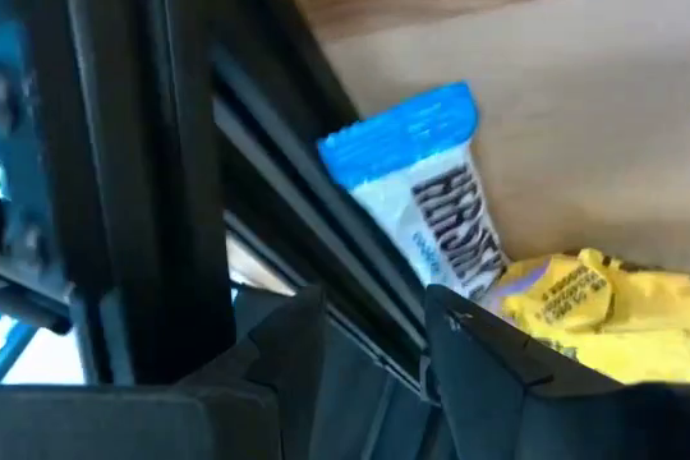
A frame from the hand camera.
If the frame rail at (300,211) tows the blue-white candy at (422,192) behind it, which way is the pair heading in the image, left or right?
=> Left.
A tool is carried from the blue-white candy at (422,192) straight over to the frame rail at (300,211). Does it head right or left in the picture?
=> Left.
